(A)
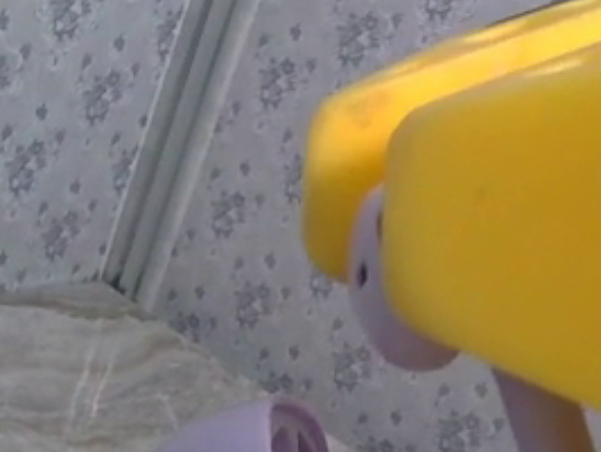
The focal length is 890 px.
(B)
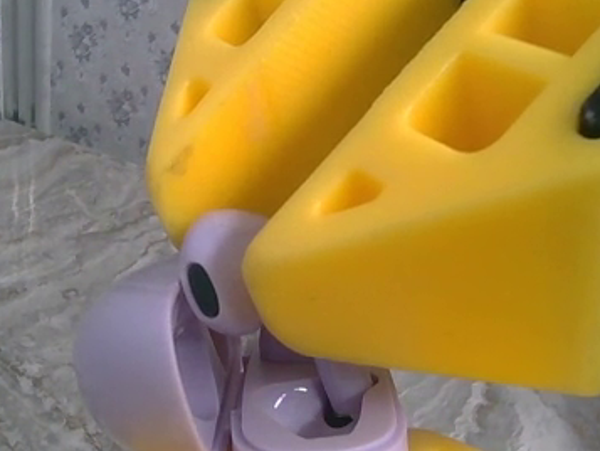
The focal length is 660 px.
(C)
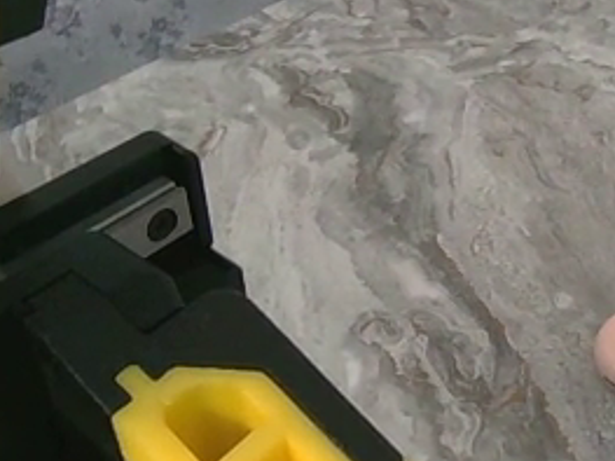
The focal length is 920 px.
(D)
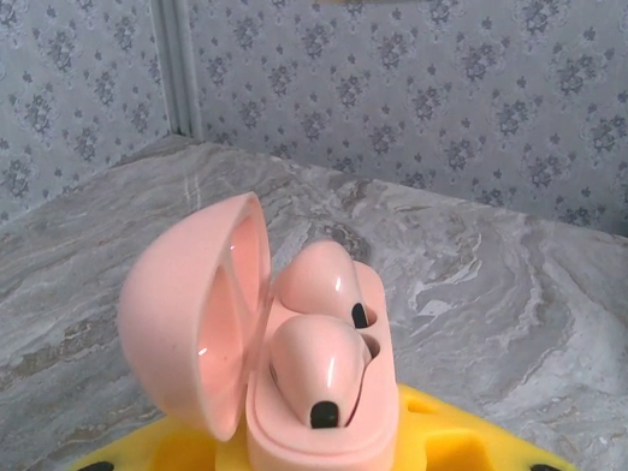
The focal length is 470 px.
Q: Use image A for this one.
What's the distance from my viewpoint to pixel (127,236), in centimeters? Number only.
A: 88.8
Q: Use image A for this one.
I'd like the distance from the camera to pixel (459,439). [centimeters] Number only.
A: 74.2
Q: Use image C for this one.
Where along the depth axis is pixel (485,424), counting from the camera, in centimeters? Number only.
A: 43.0
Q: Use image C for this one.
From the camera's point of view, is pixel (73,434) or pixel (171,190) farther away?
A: pixel (171,190)
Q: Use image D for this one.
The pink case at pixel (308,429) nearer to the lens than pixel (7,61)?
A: Yes
